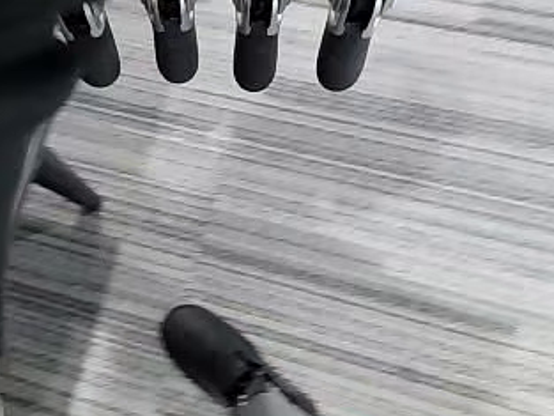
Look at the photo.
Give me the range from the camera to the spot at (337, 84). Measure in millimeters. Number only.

185

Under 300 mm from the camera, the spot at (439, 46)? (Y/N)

N

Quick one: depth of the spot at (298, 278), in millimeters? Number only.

583

